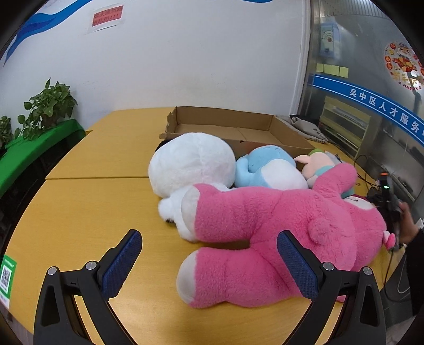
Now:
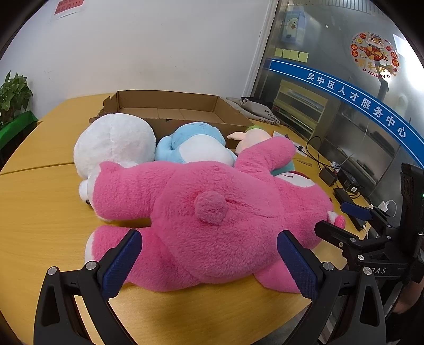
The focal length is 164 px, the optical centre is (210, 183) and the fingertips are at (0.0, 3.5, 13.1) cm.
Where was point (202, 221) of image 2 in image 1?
[315, 243]
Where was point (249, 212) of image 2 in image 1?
[338, 234]
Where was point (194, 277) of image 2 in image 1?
[290, 291]
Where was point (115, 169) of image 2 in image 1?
[215, 192]
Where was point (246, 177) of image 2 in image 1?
[329, 202]
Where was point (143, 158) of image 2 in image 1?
[229, 179]
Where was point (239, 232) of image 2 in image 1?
[334, 250]
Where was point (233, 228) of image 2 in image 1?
[331, 247]
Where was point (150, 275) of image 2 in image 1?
[254, 293]
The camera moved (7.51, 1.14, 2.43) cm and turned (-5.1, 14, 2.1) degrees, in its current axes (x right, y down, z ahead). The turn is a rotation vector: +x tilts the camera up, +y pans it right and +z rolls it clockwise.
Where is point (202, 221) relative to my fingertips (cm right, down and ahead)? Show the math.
Match in image 1: (315, 243)
Lens distortion: too large to triangulate
Depth ≈ 13.1 cm
Right of the camera = (x − centre x) × depth ÷ focal length = (202 − 210) × 13.1 ÷ 164 = -0.6 cm
Down from the camera = (y − centre y) × depth ÷ focal length = (221 − 183) × 13.1 ÷ 164 = 3.0 cm
Offset = (right, down, depth) − fingertips = (-0.6, 3.0, 13.1) − (0.0, 3.5, 13.1) = (-0.6, -0.5, 0.0) cm
Would the fingertips close on that exact spot? yes
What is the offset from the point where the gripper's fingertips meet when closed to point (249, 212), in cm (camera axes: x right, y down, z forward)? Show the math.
Match in image 1: (338, 234)
Lens distortion: too large to triangulate
Depth ≈ 14.7 cm
Right of the camera = (x − centre x) × depth ÷ focal length = (249 − 210) × 14.7 ÷ 164 = 3.5 cm
Down from the camera = (y − centre y) × depth ÷ focal length = (212 − 183) × 14.7 ÷ 164 = 2.6 cm
Offset = (right, down, depth) − fingertips = (3.5, 2.6, 14.7) − (0.0, 3.5, 13.1) = (3.5, -0.9, 1.6) cm
Would the fingertips close on that exact spot? no
